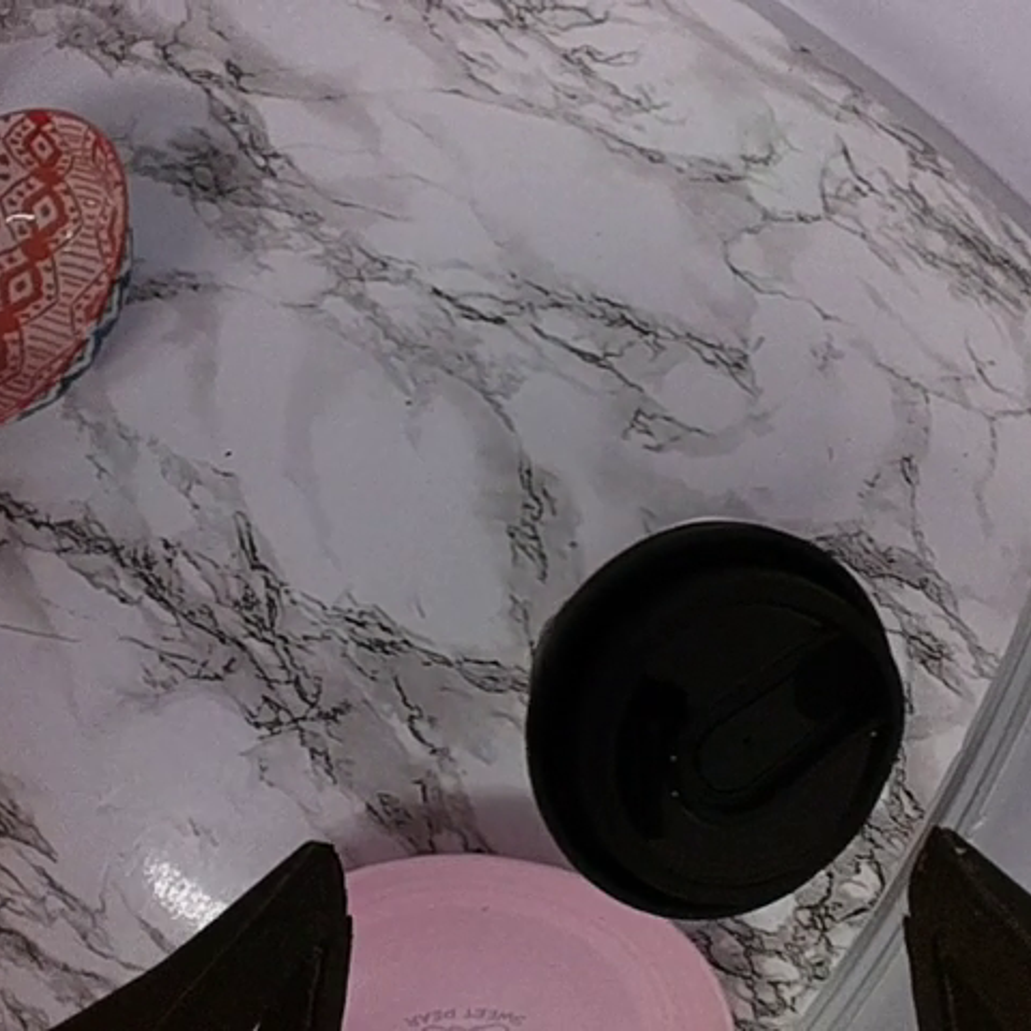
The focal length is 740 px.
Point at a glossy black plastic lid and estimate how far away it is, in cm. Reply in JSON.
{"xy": [714, 724], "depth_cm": 14.2}
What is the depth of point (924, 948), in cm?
8.5
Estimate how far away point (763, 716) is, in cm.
14.4
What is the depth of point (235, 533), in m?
0.235
